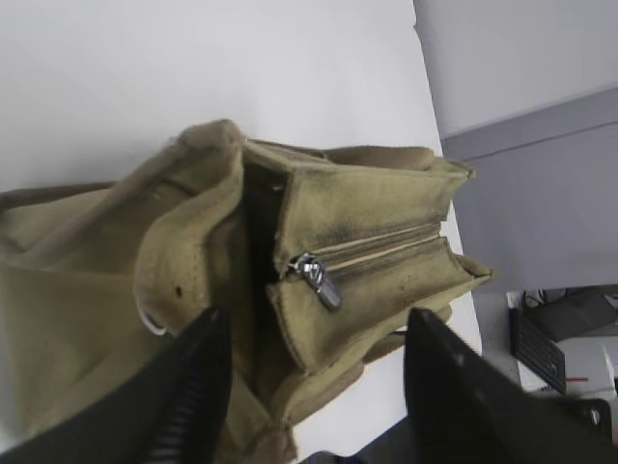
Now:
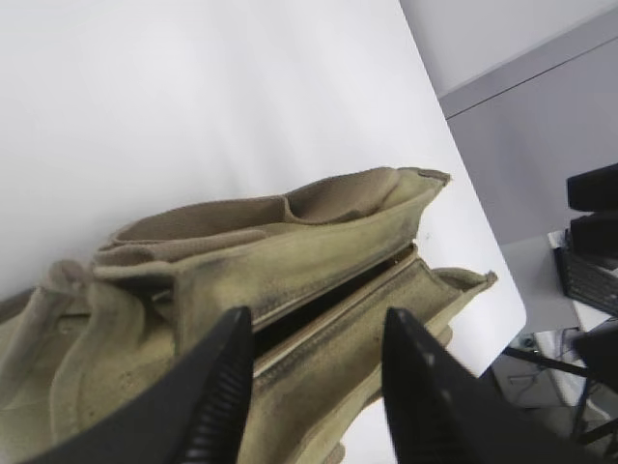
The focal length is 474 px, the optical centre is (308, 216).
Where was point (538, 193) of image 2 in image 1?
[508, 249]
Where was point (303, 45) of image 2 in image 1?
[337, 51]
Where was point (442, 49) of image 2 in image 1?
[452, 93]
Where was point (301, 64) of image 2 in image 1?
[332, 66]
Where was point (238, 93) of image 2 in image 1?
[275, 73]
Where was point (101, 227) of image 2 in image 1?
[135, 153]
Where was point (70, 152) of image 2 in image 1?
[123, 76]
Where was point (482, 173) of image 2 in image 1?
[461, 219]
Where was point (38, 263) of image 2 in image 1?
[74, 166]
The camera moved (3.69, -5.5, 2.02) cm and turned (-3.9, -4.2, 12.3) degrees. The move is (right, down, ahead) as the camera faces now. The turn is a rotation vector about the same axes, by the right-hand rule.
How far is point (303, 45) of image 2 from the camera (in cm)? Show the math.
Match in image 1: (337, 51)
Lens distortion: small
Corrected for the turn = (337, 51) rotated by (3.9, 4.2, -12.3) degrees = (332, 7)
Shift in y = 7 - 45 = -38 px
Pixels from centre = 7 - 216 = -209 px
Depth = (focal length * move down - pixels from centre * move ahead) / shift = (474 * (-5.5) - (-209) * 2.02) / (-38) = (-2607 - (-422.18)) / (-38) = -2184.82 / (-38) = 57.5 cm
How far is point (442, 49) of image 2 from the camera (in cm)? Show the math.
Match in image 1: (452, 93)
Lens distortion: small
Corrected for the turn = (452, 93) rotated by (3.9, 4.2, -12.3) degrees = (460, 21)
Shift in y = 21 - 49 = -28 px
Pixels from centre = 21 - 216 = -195 px
Depth = (focal length * move down - pixels from centre * move ahead) / shift = (474 * (-5.5) - (-195) * 2.02) / (-28) = (-2607 - (-393.9)) / (-28) = -2213.1 / (-28) = 79.0 cm
